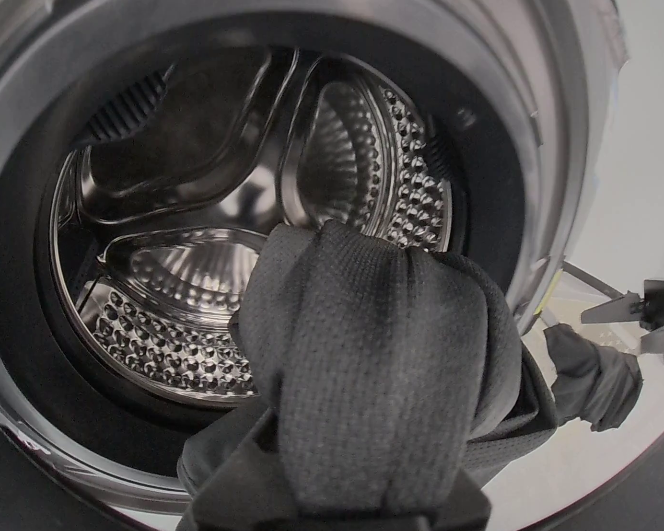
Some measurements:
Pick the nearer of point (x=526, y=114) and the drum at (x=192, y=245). The closer one is point (x=526, y=114).
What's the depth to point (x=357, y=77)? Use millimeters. 306mm.
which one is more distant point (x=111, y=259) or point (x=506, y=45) It's point (x=111, y=259).
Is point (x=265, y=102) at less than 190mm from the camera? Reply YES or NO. NO
